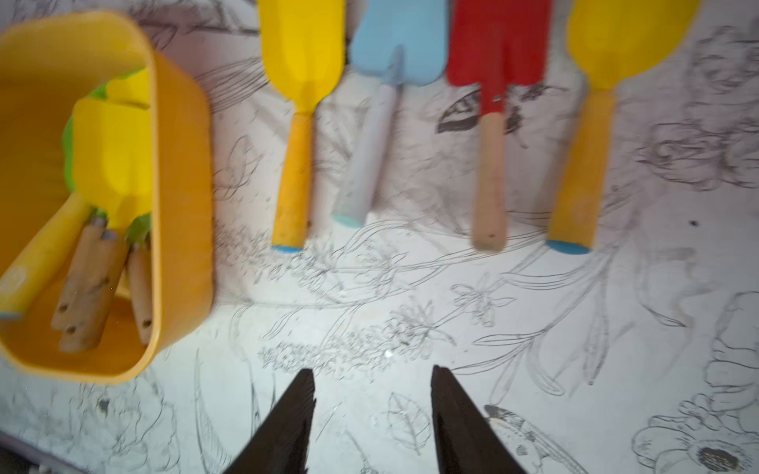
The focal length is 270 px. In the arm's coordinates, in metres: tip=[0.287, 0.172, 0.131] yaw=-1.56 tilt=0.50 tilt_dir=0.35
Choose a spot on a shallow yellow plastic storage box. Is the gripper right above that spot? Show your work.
Shallow yellow plastic storage box: pixel (61, 55)
Going straight down, the gripper lands at: (401, 300)
Offset right in the image ≈ -0.274 m
Offset up in the image ≈ 0.183 m
Image right, in the arm's axes = (cos(yaw), sin(yaw)) = (cos(-1.56), sin(-1.56)) = (0.011, -1.000)
Image up, in the arm's axes = (-sin(yaw), cos(yaw)) = (1.000, 0.011)
Move = offset right × image right + offset up × image up = -0.274 × (0.011, -1.000) + 0.183 × (1.000, 0.011) = (0.180, 0.276) m
New position = tip + move = (0.287, 0.172) + (0.180, 0.276) = (0.467, 0.448) m
Distance to move = √(0.180² + 0.276²) = 0.330 m
Lined up (within 0.02 m)? 0.330 ≥ 0.02, so no
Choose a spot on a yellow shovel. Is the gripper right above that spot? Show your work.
Yellow shovel: pixel (623, 35)
Going straight down, the gripper lands at: (401, 300)
Offset right in the image ≈ 0.146 m
Offset up in the image ≈ 0.175 m
Image right, in the arm's axes = (cos(yaw), sin(yaw)) = (cos(-1.56), sin(-1.56)) = (0.011, -1.000)
Image up, in the arm's axes = (-sin(yaw), cos(yaw)) = (1.000, 0.011)
Move = offset right × image right + offset up × image up = 0.146 × (0.011, -1.000) + 0.175 × (1.000, 0.011) = (0.177, -0.144) m
New position = tip + move = (0.287, 0.172) + (0.177, -0.144) = (0.464, 0.028) m
Distance to move = √(0.177² + (-0.144)²) = 0.228 m
Lined up (within 0.02 m)? 0.228 ≥ 0.02, so no
